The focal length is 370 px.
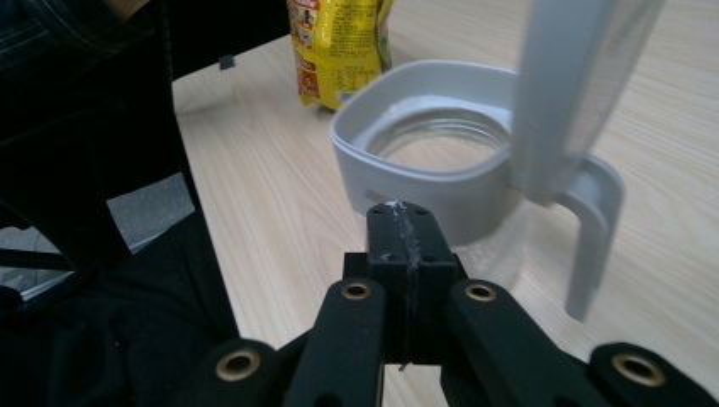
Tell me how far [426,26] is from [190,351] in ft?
1.464

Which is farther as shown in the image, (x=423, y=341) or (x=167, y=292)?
(x=167, y=292)

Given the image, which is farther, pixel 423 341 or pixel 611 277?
pixel 611 277

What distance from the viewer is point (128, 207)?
4.958ft

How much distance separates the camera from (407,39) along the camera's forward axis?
1.474 feet

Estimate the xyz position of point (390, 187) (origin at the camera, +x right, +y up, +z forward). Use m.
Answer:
(0.011, 0.006, 0.127)

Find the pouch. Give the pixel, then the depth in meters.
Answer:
(339,43), 0.300 meters

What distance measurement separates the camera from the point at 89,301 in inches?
12.91

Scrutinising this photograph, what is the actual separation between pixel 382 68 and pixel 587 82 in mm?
268

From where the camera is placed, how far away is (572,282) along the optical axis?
0.145 m

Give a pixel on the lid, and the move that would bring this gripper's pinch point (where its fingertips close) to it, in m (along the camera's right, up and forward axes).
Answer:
(568,102), offset (0.033, 0.028, -0.040)

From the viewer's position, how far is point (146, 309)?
0.325 meters

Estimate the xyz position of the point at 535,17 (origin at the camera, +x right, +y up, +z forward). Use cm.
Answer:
(3.2, 3.4, 6.7)

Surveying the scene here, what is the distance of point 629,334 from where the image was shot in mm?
170

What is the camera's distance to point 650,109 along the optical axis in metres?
0.275

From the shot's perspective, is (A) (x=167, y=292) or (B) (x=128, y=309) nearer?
(B) (x=128, y=309)

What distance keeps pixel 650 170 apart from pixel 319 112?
0.274 meters

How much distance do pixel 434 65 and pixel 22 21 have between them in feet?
1.087

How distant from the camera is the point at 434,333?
80mm
